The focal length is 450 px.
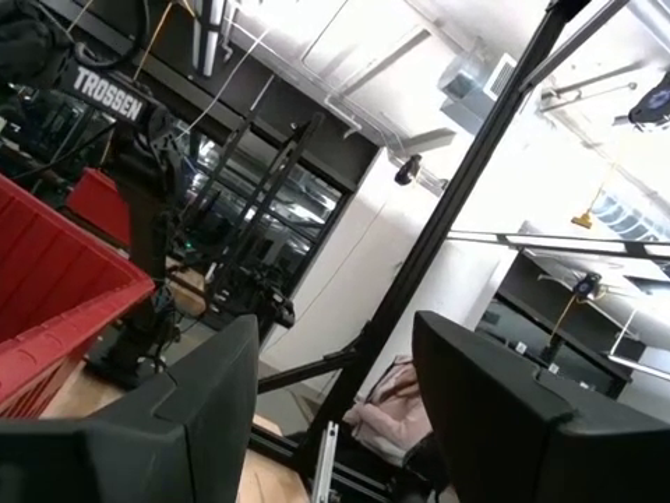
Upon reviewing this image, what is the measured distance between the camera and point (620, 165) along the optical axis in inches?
136.81

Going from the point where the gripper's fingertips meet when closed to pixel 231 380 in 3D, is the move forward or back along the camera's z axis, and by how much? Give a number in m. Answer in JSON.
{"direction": "back", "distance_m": 0.034}

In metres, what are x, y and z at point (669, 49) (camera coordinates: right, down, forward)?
(1.368, -0.829, 1.966)

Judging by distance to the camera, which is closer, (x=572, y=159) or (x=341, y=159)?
(x=572, y=159)

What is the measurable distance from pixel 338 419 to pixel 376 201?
446.1 cm

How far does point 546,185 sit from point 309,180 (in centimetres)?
259.9

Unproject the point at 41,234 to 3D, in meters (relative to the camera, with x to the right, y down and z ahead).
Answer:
(-0.336, -0.020, 0.489)

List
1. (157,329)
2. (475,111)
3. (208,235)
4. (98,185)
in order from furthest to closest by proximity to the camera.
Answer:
(208,235), (475,111), (98,185), (157,329)

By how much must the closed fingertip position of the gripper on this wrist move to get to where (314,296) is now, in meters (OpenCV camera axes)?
(-0.236, 0.483, 4.909)

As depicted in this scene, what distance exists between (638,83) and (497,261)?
7.552ft

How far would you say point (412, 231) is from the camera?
5.211m

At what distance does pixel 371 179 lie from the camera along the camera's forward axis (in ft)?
17.145

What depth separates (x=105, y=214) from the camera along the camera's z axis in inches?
93.41

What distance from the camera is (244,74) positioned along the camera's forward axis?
16.395 ft

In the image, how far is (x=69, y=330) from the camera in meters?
0.233

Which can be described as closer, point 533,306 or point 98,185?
point 98,185

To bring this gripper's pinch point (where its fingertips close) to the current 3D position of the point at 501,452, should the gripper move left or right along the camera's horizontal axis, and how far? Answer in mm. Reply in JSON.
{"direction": "right", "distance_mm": 24}

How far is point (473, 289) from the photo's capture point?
15.600 ft

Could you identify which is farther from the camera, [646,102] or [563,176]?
[563,176]

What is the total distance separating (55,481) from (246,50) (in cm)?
550.0

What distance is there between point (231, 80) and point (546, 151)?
3298 millimetres

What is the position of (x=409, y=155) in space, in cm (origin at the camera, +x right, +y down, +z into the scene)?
(79.0, -102.7, 494.8)

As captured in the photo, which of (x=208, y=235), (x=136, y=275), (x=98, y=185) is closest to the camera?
(x=136, y=275)

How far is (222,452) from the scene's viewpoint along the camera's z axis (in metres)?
0.071

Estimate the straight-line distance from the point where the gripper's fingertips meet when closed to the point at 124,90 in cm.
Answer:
39.1

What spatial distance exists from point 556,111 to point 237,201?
9.912 ft

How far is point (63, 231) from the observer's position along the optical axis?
0.494 metres
